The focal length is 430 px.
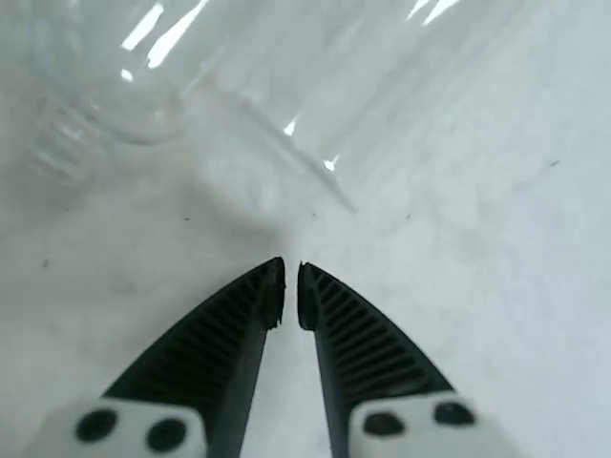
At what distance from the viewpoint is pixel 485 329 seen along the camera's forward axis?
154 millimetres

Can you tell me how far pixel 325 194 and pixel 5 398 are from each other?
11.9 centimetres

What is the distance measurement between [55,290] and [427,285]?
119mm

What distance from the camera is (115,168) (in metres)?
0.131

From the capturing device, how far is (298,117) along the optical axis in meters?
0.137

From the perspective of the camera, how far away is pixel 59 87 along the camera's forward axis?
0.126m

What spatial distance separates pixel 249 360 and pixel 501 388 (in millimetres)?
103

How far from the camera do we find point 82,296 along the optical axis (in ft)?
0.438

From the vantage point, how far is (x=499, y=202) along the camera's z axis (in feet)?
0.493

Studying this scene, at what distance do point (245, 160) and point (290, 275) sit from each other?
1.57 inches

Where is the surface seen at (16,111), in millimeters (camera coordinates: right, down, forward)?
(-87, -35, 126)

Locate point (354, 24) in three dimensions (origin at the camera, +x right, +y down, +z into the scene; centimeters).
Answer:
(1.3, -6.5, 13.7)

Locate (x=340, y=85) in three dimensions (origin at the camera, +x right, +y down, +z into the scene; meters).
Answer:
(0.008, -0.046, 0.138)

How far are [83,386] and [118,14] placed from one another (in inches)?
4.50

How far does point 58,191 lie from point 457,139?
0.127 metres

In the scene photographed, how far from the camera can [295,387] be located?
145mm

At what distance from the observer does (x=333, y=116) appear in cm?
13.9

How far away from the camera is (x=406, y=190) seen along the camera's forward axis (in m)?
0.145
